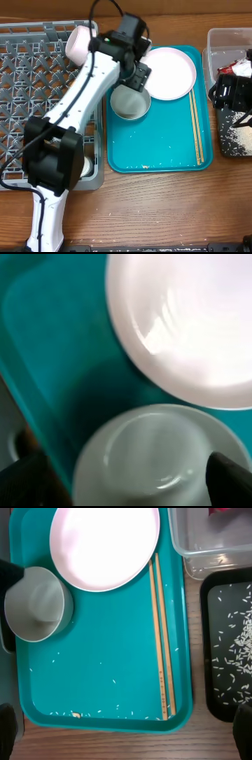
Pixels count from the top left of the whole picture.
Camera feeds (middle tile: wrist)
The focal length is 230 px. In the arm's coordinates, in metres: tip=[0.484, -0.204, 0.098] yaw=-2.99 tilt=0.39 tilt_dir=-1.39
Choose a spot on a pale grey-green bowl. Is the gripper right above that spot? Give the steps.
Pale grey-green bowl: pixel (159, 457)
Going straight down, the gripper lands at: (128, 414)
Offset right in the image ≈ 0.026 m
Offset up in the image ≈ -0.038 m
Image right, in the arm's axes = (cos(yaw), sin(yaw)) = (cos(-2.99), sin(-2.99)) = (-0.989, -0.151)
Image up, in the arm's axes = (-sin(yaw), cos(yaw)) = (0.151, -0.989)
Move = offset right × image right + offset up × image up = 0.026 × (-0.989, -0.151) + (-0.038) × (0.151, -0.989) = (-0.031, 0.034) m
Goal = tip + move = (0.484, -0.204) + (-0.031, 0.034) = (0.453, -0.170) m
Length of the move = √((-0.031)² + 0.034²) = 0.046 m
Lined up (within 0.02 m)? 0.046 ≥ 0.02, so no
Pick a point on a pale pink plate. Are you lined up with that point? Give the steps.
Pale pink plate: pixel (219, 324)
Going straight down, the gripper lands at: (128, 414)
Offset right in the image ≈ 0.073 m
Offset up in the image ≈ 0.074 m
Image right, in the arm's axes = (cos(yaw), sin(yaw)) = (cos(-2.99), sin(-2.99)) = (-0.989, -0.151)
Image up, in the arm's axes = (-sin(yaw), cos(yaw)) = (0.151, -0.989)
Move = offset right × image right + offset up × image up = 0.073 × (-0.989, -0.151) + 0.074 × (0.151, -0.989) = (-0.061, -0.084) m
Goal = tip + move = (0.484, -0.204) + (-0.061, -0.084) = (0.423, -0.288) m
Length of the move = √((-0.061)² + (-0.084)²) = 0.104 m
Lined up (within 0.02 m)? 0.104 ≥ 0.02, so no
